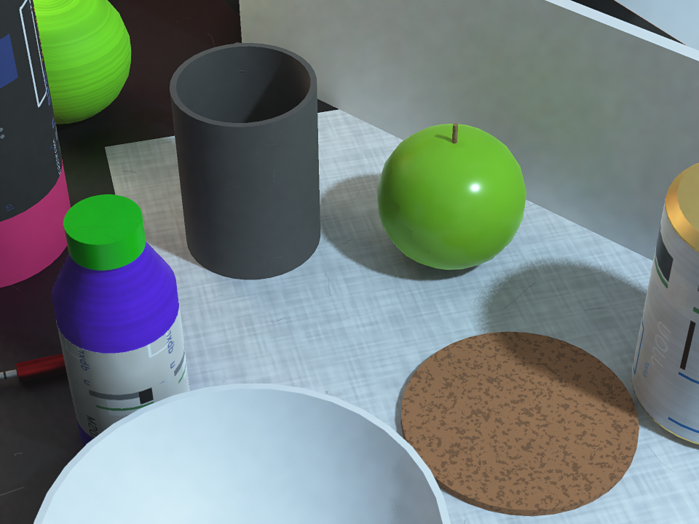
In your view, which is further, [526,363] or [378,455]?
[526,363]

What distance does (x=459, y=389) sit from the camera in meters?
0.612

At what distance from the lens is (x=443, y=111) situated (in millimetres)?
724

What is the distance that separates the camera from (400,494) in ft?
1.746

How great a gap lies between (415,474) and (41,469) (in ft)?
0.552

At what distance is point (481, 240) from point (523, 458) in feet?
0.366

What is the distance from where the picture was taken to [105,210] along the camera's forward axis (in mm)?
526

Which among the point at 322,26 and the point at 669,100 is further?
the point at 322,26

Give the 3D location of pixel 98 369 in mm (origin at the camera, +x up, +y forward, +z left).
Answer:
(-43, 543, 100)

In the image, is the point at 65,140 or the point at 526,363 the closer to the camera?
the point at 526,363

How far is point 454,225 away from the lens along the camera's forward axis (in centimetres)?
63.4

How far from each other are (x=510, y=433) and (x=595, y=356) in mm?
67

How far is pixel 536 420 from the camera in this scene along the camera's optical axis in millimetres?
598

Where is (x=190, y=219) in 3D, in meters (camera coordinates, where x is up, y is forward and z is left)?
(0.021, 0.666, 0.078)

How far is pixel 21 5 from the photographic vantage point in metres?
0.598

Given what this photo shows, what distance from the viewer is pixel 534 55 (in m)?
0.661

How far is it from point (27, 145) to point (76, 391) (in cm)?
13.3
